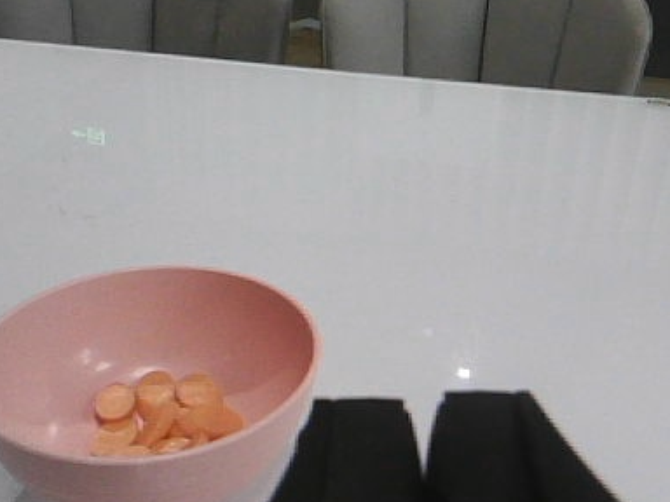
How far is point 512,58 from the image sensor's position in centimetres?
131.4

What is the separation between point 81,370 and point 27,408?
3.1 cm

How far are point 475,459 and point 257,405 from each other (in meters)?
0.300

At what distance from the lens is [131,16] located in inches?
55.99

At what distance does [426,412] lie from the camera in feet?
1.362

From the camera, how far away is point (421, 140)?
2.433ft

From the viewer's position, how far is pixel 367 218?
23.65 inches

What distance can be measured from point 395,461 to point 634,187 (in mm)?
620

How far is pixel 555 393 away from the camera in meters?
0.430

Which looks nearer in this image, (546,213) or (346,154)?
(546,213)

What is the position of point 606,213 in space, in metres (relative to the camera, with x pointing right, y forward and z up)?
(0.202, 0.626, 0.028)

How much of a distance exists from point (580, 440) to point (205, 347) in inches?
7.12

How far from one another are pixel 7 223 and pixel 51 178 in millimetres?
76

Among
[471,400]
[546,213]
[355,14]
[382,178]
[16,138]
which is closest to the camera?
[471,400]

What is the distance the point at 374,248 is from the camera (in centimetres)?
56.2

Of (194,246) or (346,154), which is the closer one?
(194,246)

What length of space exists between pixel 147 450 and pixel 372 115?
489 mm

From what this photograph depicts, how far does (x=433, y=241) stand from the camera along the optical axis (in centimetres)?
57.5

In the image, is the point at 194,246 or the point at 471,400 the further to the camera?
the point at 194,246

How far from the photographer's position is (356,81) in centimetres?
88.8

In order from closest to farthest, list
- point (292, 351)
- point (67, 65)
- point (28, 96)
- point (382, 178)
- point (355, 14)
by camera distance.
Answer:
point (292, 351), point (382, 178), point (28, 96), point (67, 65), point (355, 14)

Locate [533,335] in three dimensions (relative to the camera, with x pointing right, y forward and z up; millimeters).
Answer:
(111, 476, -47)

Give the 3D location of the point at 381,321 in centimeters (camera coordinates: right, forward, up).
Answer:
(2.6, 48.3, -4.0)
